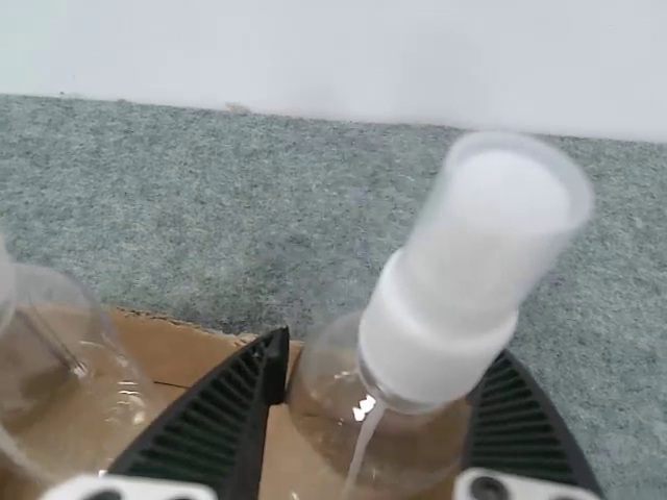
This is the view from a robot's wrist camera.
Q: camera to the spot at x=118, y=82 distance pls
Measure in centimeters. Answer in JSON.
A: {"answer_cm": 38.1}
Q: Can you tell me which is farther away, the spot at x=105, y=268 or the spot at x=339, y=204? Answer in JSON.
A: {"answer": "spot at x=339, y=204"}
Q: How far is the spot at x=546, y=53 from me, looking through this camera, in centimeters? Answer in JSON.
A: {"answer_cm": 34.4}
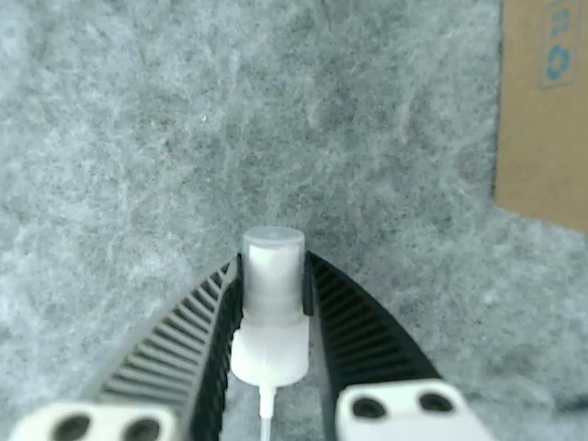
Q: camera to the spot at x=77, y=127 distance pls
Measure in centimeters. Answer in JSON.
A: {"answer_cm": 11.4}
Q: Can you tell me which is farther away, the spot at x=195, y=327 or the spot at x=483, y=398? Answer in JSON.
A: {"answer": "spot at x=483, y=398"}
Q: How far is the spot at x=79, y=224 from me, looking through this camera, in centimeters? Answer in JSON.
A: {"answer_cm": 12.0}
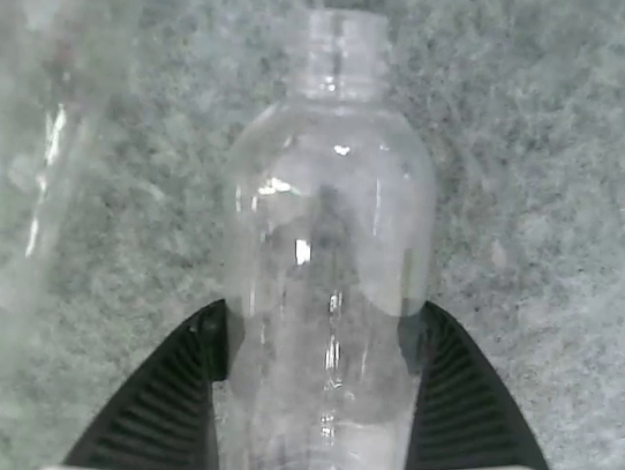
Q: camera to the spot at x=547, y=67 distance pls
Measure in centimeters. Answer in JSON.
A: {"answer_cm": 11.7}
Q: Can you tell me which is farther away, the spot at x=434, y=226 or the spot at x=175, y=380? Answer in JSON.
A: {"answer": "spot at x=434, y=226"}
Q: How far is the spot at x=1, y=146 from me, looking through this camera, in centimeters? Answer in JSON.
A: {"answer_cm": 12.2}
